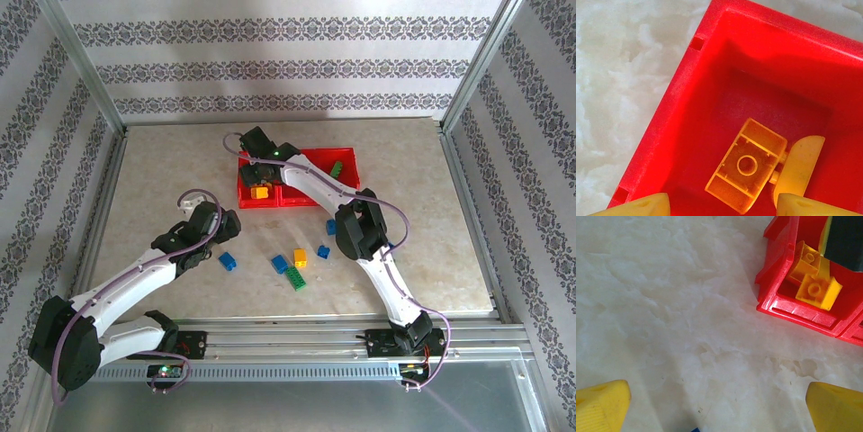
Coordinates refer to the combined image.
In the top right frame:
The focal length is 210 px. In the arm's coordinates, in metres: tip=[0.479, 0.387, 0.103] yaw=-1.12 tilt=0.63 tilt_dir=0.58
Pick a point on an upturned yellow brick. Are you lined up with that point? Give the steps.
Upturned yellow brick: pixel (746, 165)
Spot straight below the gripper: (730, 187)
Gap right in the image ≈ 0.012 m
Gap up in the image ≈ 0.016 m
Image right, in the arm's axes = (cos(yaw), sin(yaw)) = (cos(-1.12), sin(-1.12)) = (0.436, -0.900)
Image up, in the arm's axes = (-sin(yaw), cos(yaw)) = (0.900, 0.436)
Move = gap right × image right + gap up × image up = 0.012 × (0.436, -0.900) + 0.016 × (0.900, 0.436) = (0.020, -0.004) m
Target = tip + move = (0.479, 0.387) + (0.020, -0.004) = (0.499, 0.383) m
Distance to move = √(0.020² + (-0.004)²) = 0.02040 m
Lined up (within 0.02 m)? 0.02040 ≥ 0.02, so no
